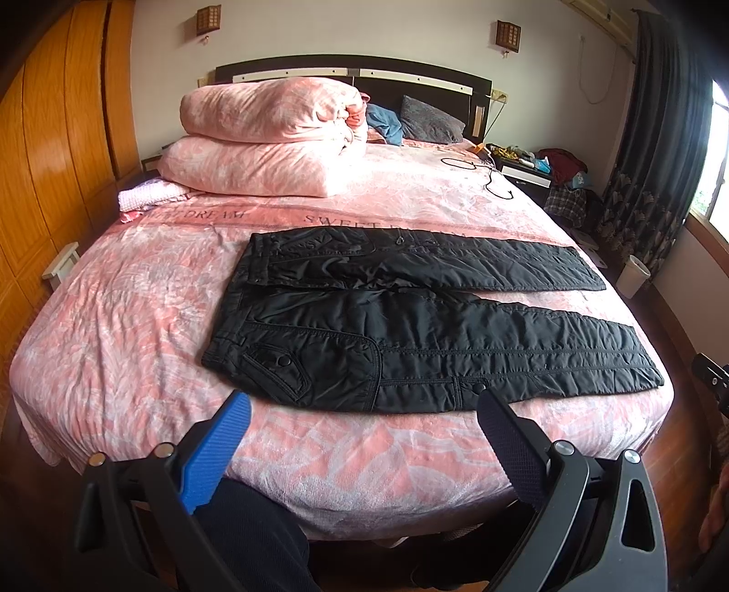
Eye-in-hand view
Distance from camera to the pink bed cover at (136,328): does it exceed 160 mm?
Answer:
yes
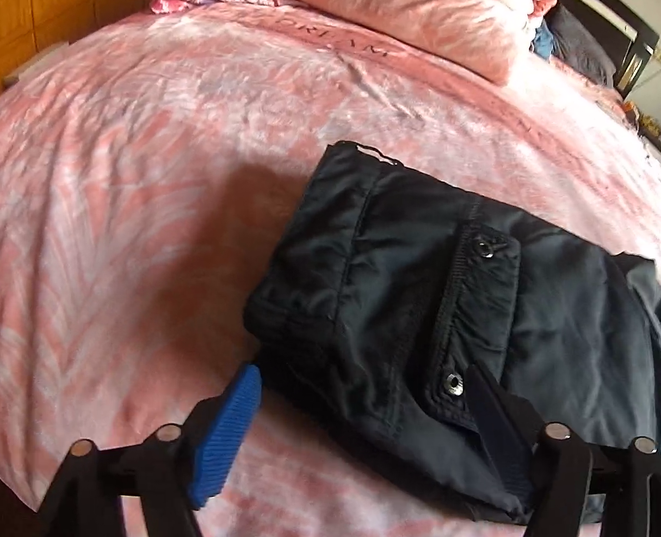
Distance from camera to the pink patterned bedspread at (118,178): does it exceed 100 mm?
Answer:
yes
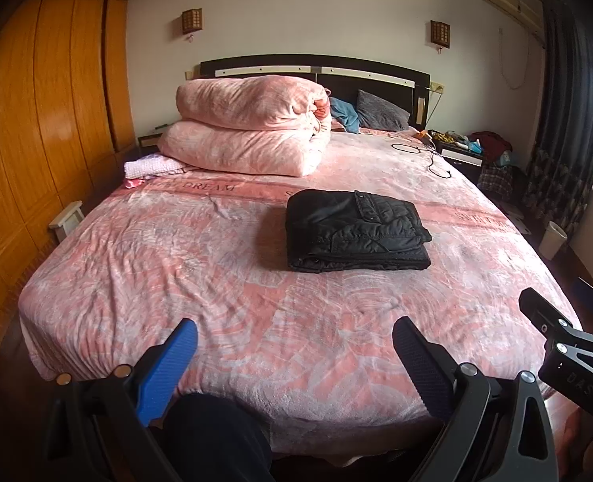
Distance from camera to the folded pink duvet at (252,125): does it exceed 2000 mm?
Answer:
no
